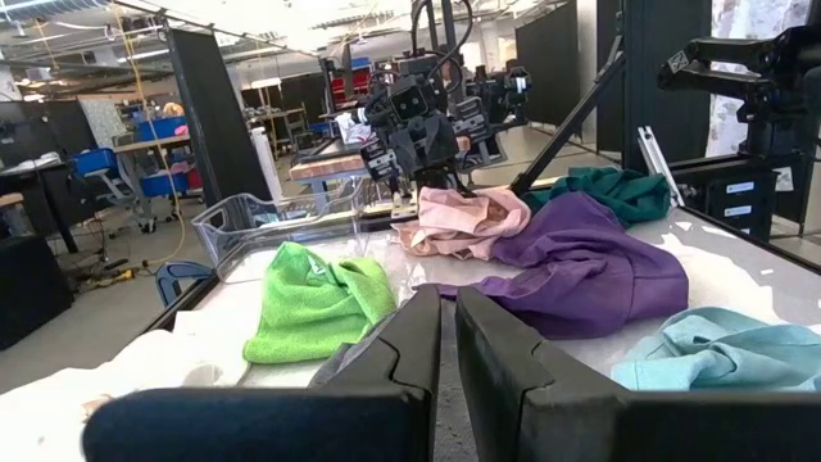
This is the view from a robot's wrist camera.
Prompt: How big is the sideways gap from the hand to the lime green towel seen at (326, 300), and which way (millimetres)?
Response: left: 109 millimetres

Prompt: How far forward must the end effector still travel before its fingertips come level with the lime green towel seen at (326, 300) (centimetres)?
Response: about 31.5 centimetres

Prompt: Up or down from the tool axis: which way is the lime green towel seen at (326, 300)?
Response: down

